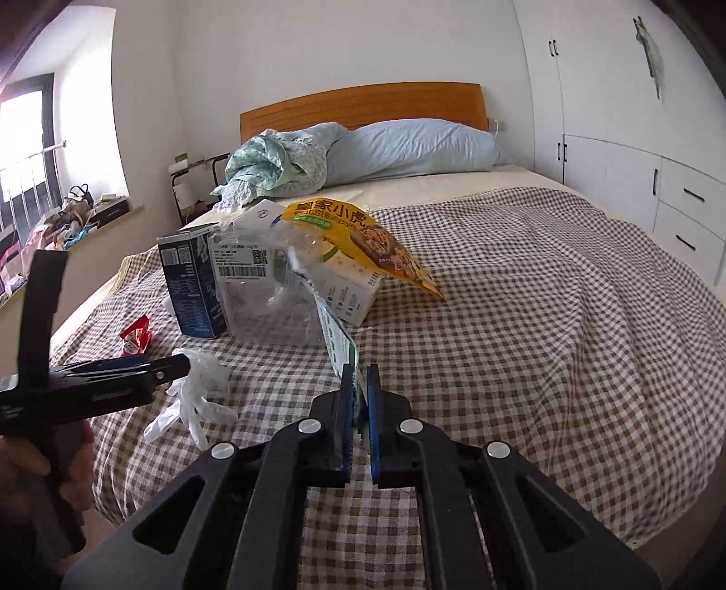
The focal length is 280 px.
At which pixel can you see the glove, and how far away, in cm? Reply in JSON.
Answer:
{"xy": [199, 390], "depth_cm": 21.0}

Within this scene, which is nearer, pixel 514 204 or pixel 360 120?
pixel 514 204

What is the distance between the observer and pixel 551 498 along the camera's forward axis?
0.044m

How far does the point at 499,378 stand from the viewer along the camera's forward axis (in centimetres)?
22.3

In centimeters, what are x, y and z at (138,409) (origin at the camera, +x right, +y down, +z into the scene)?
(-23.3, 11.3, 20.6)

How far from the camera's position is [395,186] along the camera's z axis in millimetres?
1019

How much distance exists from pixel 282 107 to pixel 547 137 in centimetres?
189.3

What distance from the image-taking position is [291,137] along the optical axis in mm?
1036

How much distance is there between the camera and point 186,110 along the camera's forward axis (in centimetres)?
153.3

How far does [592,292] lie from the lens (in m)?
0.297

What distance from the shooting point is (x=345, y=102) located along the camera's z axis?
1.534 meters

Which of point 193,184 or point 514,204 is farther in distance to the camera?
point 193,184

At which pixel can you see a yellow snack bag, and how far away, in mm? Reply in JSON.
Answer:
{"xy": [363, 240], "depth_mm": 297}

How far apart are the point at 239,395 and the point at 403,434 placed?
20.1cm

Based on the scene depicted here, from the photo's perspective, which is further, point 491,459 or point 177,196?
point 177,196

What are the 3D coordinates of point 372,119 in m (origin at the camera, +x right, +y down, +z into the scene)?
(0.075, -1.197, 1.568)

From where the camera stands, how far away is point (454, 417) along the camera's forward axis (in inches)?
7.81

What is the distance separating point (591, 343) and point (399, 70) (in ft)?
6.672

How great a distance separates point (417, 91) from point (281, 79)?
969 millimetres
